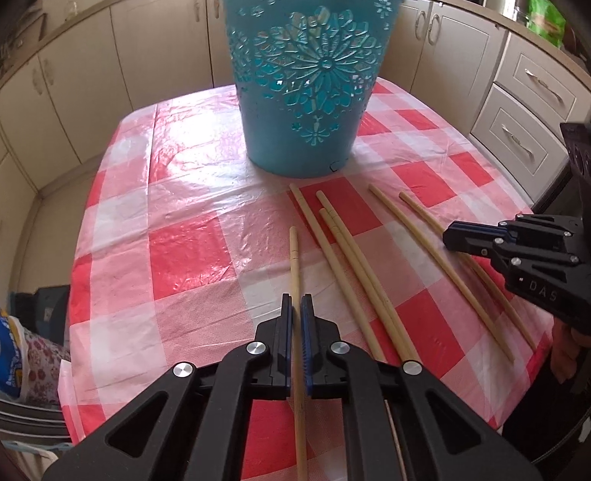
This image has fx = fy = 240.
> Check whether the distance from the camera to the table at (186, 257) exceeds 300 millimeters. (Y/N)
N
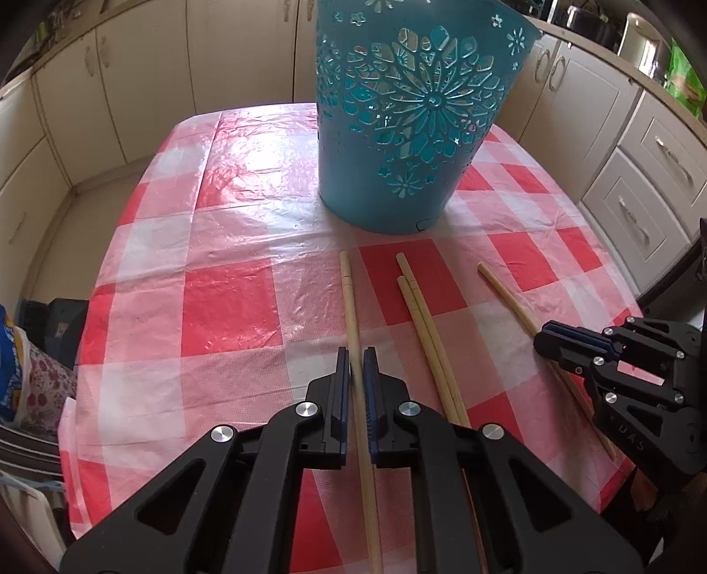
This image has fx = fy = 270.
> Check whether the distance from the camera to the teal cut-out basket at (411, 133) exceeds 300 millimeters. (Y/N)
N
